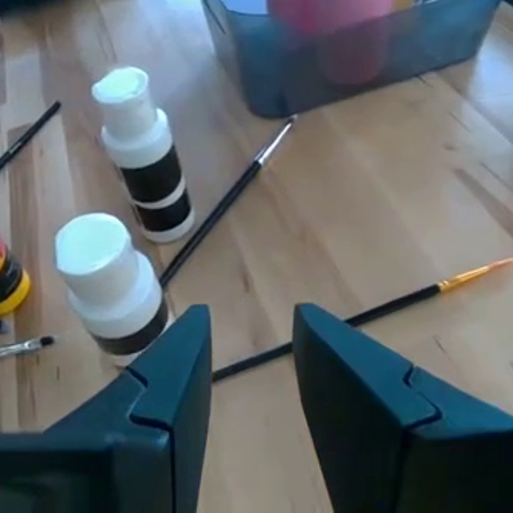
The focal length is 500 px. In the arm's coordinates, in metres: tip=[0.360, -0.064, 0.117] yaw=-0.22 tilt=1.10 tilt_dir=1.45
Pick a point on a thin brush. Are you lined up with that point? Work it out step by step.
Thin brush: pixel (443, 287)
Going straight down, the gripper lands at: (300, 485)
Offset right in the picture ≈ 0.079 m
Offset up in the picture ≈ 0.085 m
Picture right, in the arm's axes = (cos(yaw), sin(yaw)) = (cos(-0.22), sin(-0.22)) = (0.976, -0.218)
Picture up, in the arm's axes = (-sin(yaw), cos(yaw)) = (0.218, 0.976)
Move = offset right * picture right + offset up * picture up = 0.079 * (0.976, -0.218) + 0.085 * (0.218, 0.976) = (0.096, 0.066) m
Target = tip + move = (0.360, -0.064) + (0.096, 0.066) = (0.456, 0.002) m
Length of the move = sqrt(0.096^2 + 0.066^2) = 0.116 m
Lined up (within 0.02 m)? 0.116 >= 0.02, so no
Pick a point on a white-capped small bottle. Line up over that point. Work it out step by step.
White-capped small bottle: pixel (135, 134)
Going straight down, the gripper lands at: (300, 485)
Offset right in the picture ≈ -0.055 m
Offset up in the picture ≈ 0.131 m
Picture right, in the arm's axes = (cos(yaw), sin(yaw)) = (cos(-0.22), sin(-0.22)) = (0.976, -0.218)
Picture up, in the arm's axes = (-sin(yaw), cos(yaw)) = (0.218, 0.976)
Move = offset right * picture right + offset up * picture up = -0.055 * (0.976, -0.218) + 0.131 * (0.218, 0.976) = (-0.025, 0.140) m
Target = tip + move = (0.360, -0.064) + (-0.025, 0.140) = (0.335, 0.076) m
Length of the move = sqrt((-0.025)^2 + 0.140^2) = 0.142 m
Lined up before moving (within 0.02 m)? 0.142 >= 0.02, so no
